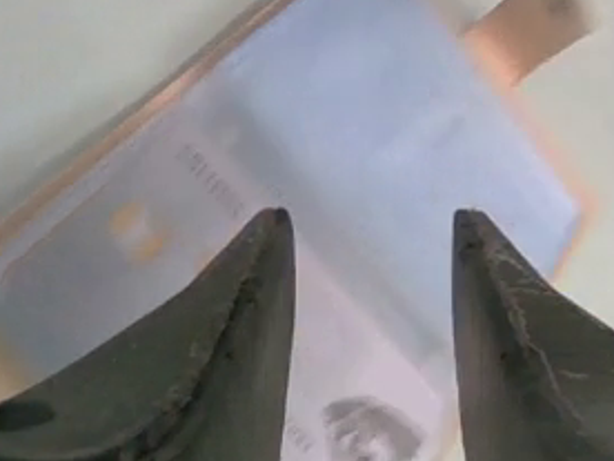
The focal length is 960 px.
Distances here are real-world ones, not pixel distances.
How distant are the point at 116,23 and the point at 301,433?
0.098 meters

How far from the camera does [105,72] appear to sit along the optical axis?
0.695 ft

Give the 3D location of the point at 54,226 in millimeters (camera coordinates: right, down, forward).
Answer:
(-49, -1, 194)

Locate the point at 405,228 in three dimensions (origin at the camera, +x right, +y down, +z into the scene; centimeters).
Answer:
(2.4, -0.1, 23.0)

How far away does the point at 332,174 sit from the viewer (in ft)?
0.734

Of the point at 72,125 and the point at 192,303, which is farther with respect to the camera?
the point at 72,125

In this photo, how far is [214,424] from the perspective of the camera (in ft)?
0.278

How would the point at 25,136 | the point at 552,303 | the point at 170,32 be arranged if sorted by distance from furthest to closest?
1. the point at 170,32
2. the point at 25,136
3. the point at 552,303

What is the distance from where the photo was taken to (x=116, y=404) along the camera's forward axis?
79mm

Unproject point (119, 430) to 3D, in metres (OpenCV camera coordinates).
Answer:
(-0.013, 0.014, 0.070)

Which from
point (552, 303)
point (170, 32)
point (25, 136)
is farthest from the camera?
point (170, 32)

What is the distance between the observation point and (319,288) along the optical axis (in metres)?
0.212

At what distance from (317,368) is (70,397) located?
12.8 centimetres

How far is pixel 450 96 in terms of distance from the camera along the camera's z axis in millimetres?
245

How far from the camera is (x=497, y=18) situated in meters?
0.259

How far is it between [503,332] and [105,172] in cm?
12.5

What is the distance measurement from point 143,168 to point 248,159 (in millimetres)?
24

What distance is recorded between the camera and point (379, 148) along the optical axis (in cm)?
23.2

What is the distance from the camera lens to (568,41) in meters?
0.241

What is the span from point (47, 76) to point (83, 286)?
4.7 cm

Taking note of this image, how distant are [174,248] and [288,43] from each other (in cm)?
6.3

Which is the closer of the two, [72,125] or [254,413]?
[254,413]

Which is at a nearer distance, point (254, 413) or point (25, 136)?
point (254, 413)
